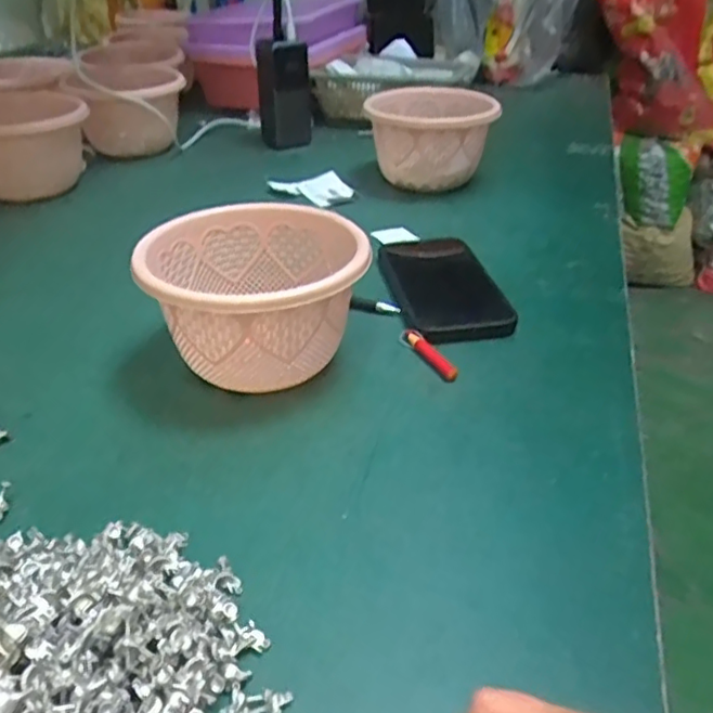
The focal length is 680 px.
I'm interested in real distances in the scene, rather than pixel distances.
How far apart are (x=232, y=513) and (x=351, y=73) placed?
0.74m

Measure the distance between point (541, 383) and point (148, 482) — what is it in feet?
0.86

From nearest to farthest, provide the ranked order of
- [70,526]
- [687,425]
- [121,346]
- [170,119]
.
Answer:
[70,526] < [121,346] < [170,119] < [687,425]

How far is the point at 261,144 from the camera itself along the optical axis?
839 millimetres

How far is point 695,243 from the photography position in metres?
2.19

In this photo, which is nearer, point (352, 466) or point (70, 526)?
point (70, 526)

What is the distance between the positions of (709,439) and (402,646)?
146.2 cm

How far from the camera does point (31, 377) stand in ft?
1.49

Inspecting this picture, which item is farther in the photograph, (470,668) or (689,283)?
(689,283)

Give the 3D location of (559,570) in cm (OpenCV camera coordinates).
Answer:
(9.9, 10.4, 32.8)

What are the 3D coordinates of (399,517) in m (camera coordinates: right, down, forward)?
(0.023, 0.085, 0.357)

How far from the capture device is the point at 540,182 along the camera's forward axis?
0.82 m

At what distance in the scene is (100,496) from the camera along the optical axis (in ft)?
1.21

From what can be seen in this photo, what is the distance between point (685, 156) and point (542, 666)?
7.006ft

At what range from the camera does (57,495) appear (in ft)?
1.21

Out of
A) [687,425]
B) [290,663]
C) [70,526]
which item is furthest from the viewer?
[687,425]

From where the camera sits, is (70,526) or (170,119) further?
(170,119)

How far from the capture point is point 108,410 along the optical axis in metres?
0.42

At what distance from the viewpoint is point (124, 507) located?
0.36 m

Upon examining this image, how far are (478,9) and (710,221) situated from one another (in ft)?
5.24

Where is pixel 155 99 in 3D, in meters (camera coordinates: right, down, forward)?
(-0.231, -0.296, 0.776)

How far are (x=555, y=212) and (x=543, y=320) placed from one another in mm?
237

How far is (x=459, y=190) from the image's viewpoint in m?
0.73
